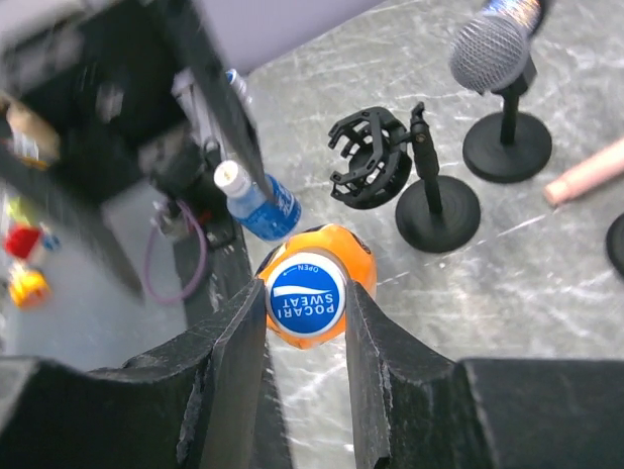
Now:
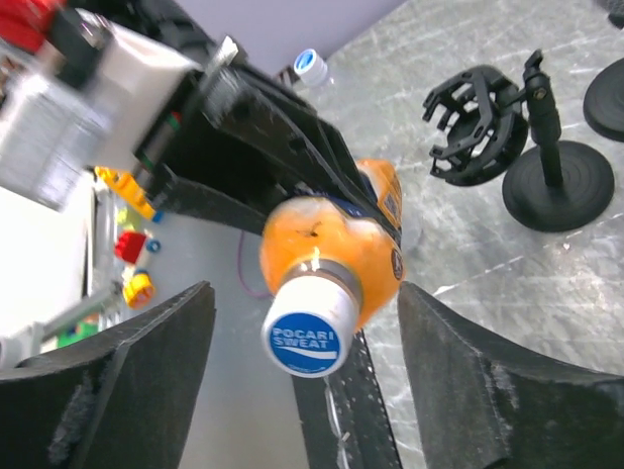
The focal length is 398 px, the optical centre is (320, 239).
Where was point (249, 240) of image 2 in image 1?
[159, 242]
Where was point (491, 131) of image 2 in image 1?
[381, 164]
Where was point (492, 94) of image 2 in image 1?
[385, 132]
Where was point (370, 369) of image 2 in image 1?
[269, 371]
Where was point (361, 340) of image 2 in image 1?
[265, 344]
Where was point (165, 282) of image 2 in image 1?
[61, 284]
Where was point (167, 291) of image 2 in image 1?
[64, 294]
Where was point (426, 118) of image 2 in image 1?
[331, 146]
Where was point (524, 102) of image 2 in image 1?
[409, 143]
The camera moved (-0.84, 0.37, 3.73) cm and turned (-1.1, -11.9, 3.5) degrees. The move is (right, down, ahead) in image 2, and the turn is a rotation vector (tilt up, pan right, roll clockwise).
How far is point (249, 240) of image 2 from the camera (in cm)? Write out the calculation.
Match in image 1: (159, 242)
Lens distortion: small
With the camera's turn undone = (159, 242) rotated by (1.1, 11.9, -3.5) degrees = (249, 241)
Disparity in y = 241 - 240 = 1 px, too small to triangulate
Estimated depth ≈ 68.4 cm
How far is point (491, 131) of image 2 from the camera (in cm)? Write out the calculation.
Match in image 1: (381, 164)
Lens distortion: small
With the camera's turn undone = (381, 164) rotated by (1.1, 11.9, -3.5) degrees = (465, 145)
Disparity in x = 465 - 491 = -26 px
Pixels from centre = 465 - 320 = 145 px
Depth = (focal length * move right - pixels from centre * move ahead) / disparity = (398 * (-0.84) - 145 * 3.73) / (-26) = (-334.32 - 540.85) / (-26) = -875.17 / (-26) = 33.7 cm
